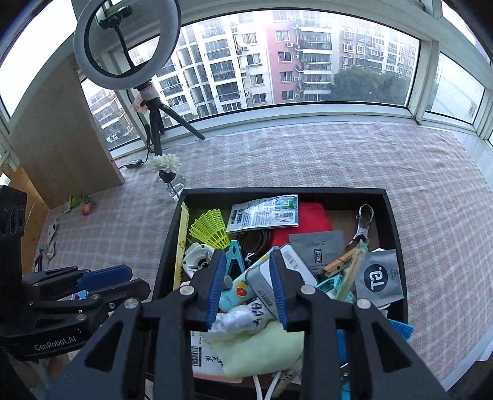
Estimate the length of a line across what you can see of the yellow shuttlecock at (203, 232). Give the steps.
True span ≈ 5.5 cm
Opposite edges: (191, 236), (225, 226)
Apparent span = √((225 − 191)² + (236 − 226)²) = 35 px
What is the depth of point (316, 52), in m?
0.336
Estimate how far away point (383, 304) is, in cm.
15.9
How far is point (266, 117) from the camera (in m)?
0.466
